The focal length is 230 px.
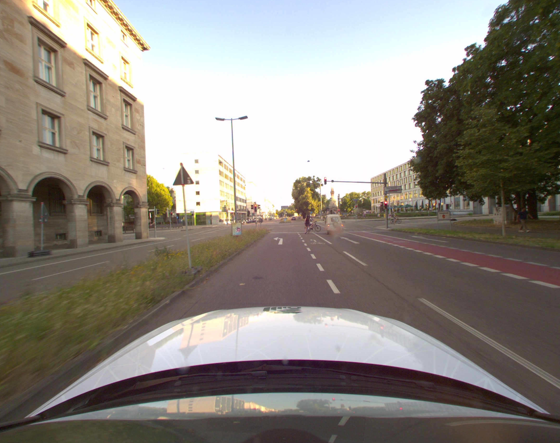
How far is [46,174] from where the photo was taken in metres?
14.3

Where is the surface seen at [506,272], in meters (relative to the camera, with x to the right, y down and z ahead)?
(5.79, 1.29, 5.98)

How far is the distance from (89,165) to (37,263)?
936cm

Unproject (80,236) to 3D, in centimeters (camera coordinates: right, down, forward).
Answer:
(-1427, 103, 1660)

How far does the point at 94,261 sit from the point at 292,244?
9679mm

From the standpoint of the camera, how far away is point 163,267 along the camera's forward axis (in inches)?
230

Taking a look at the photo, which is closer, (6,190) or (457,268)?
(457,268)

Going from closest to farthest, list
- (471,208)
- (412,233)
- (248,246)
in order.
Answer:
(248,246), (412,233), (471,208)

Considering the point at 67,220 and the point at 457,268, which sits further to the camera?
the point at 67,220

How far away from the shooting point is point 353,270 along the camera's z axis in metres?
6.71

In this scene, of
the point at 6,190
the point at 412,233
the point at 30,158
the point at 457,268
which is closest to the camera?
the point at 457,268

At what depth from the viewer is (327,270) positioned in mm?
6593

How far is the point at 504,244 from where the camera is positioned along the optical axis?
11532mm

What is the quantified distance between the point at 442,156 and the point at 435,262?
16022 millimetres

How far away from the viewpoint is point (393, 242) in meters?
13.0

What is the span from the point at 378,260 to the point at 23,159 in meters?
19.3

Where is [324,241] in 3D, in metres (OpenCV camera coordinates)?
(2.78, 1.22, 14.51)

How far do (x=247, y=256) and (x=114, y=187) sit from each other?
688 inches

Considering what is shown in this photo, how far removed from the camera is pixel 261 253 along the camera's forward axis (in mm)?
9962

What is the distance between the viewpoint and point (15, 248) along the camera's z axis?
12.7 metres

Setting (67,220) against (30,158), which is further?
(67,220)

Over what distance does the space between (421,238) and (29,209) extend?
78.5 feet

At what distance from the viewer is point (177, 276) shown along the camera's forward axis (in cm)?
545
